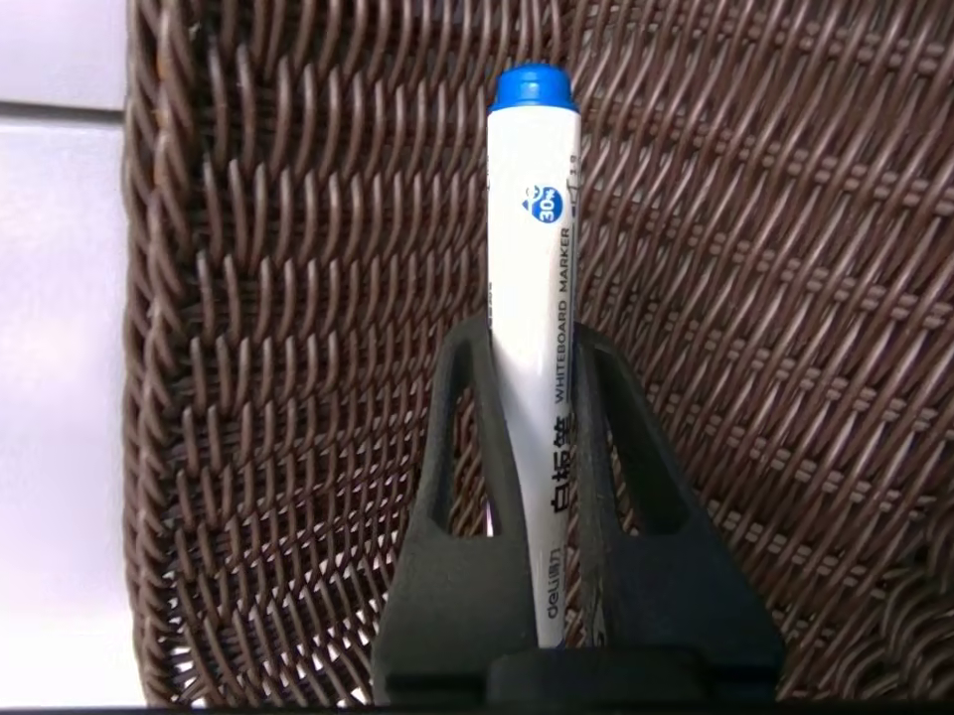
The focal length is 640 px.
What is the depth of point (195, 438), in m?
0.16
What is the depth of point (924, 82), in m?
0.12
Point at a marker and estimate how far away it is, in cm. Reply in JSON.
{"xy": [534, 297], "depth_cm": 11.8}
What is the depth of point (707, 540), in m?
0.09
